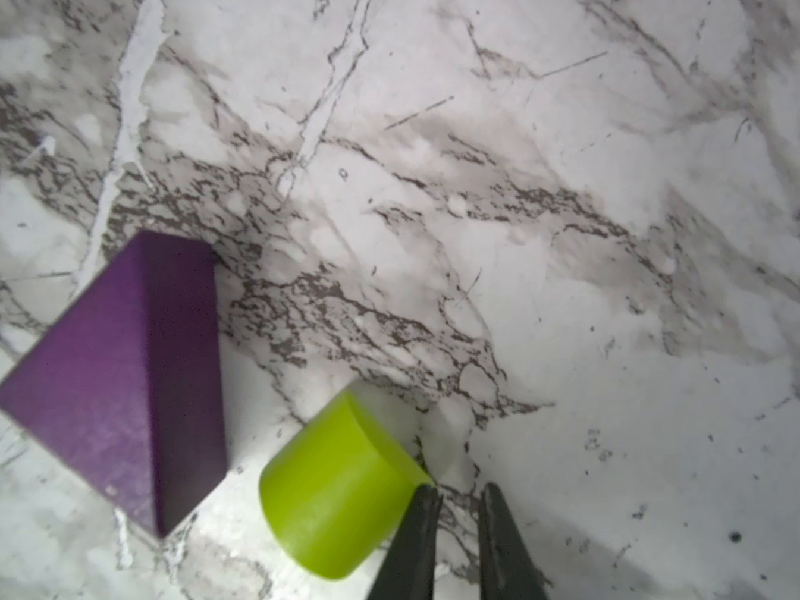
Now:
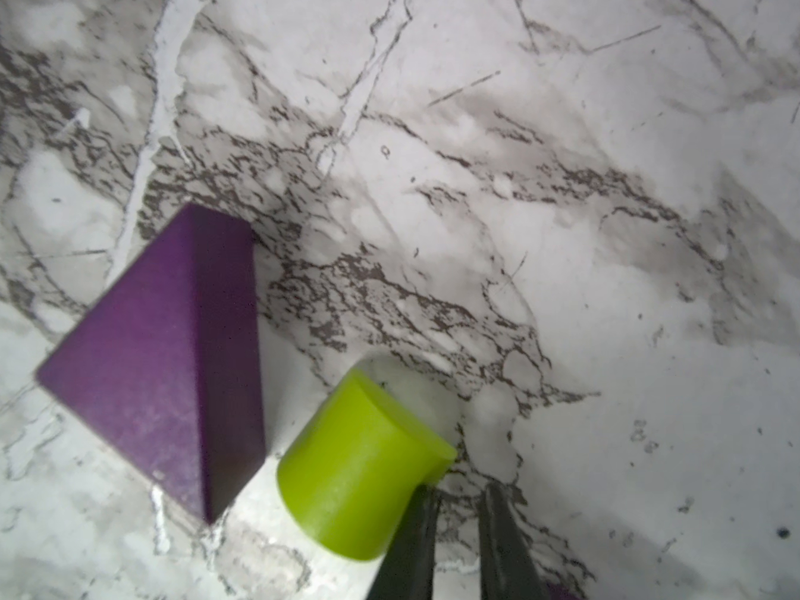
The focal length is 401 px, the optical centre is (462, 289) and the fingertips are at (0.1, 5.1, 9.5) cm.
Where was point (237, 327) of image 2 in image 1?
[197, 345]
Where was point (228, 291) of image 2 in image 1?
[189, 310]
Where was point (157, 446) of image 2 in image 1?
[110, 463]
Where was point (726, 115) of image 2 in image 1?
[672, 136]
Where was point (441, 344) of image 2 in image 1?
[398, 358]
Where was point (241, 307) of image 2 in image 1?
[202, 326]
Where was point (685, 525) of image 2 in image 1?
[640, 531]
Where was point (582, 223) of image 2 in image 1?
[535, 240]
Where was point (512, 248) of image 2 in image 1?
[467, 265]
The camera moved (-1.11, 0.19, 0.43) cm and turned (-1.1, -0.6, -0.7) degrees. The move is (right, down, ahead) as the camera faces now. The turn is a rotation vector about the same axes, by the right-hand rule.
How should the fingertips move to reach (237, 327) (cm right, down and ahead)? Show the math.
In image 1: (197, 345)
Lens distortion: small
With the camera's turn undone = (197, 345) rotated by (1.1, 0.6, 0.7) degrees = (203, 334)
Parallax in x = 203 - 237 = -34 px
Pixels from centre = 203 - 462 = -259 px
Depth = (focal length · move right - pixels from centre · move ahead) / parallax = (401 · (-1.11) - (-259) · 0.43) / (-34) = (-445.11 - (-111.37)) / (-34) = -333.74 / (-34) = 9.8 cm
Right of the camera = (x - centre x) · depth / focal length = (237 - 462) · 9.8 / 401 = -5.5 cm
Down from the camera = (y - centre y) · depth / focal length = (327 - 289) · 9.8 / 401 = 0.9 cm
Offset = (right, down, depth) - fingertips = (-5.5, 0.9, 9.8) - (0.1, 5.1, 9.5) = (-5.6, -4.2, 0.3) cm
Between the fingers? no
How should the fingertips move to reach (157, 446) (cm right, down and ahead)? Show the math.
In image 1: (110, 463)
Lens distortion: small
With the camera's turn undone = (110, 463) rotated by (1.1, 0.6, 0.7) degrees = (118, 448)
Parallax in x = 118 - 157 = -39 px
Pixels from centre = 118 - 462 = -344 px
Depth = (focal length · move right - pixels from centre · move ahead) / parallax = (401 · (-1.11) - (-344) · 0.43) / (-39) = (-445.11 - (-147.92)) / (-39) = -297.19 / (-39) = 7.6 cm
Right of the camera ≈ -5.8 cm
Down from the camera ≈ 2.8 cm
Offset = (right, down, depth) - fingertips = (-5.8, 2.8, 7.6) - (0.1, 5.1, 9.5) = (-5.9, -2.3, -1.9) cm
Between the fingers? no
